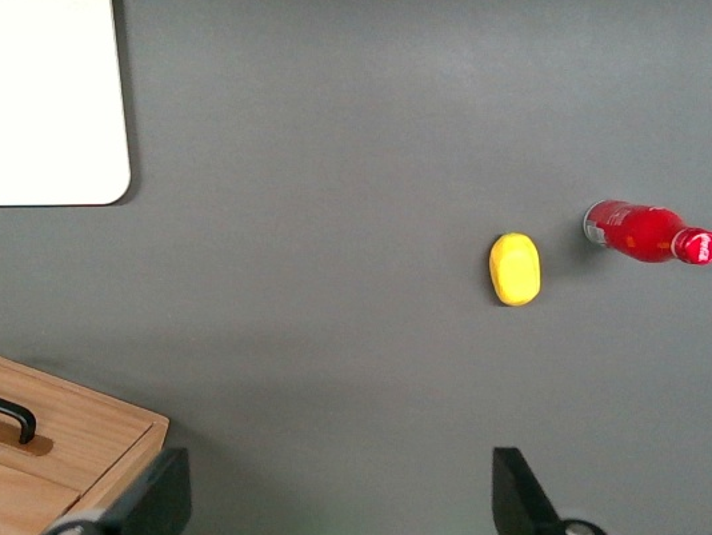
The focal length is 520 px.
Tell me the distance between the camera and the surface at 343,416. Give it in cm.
~62.3 cm
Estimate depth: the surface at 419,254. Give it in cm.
~58.3 cm
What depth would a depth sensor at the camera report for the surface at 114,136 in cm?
~57.4 cm
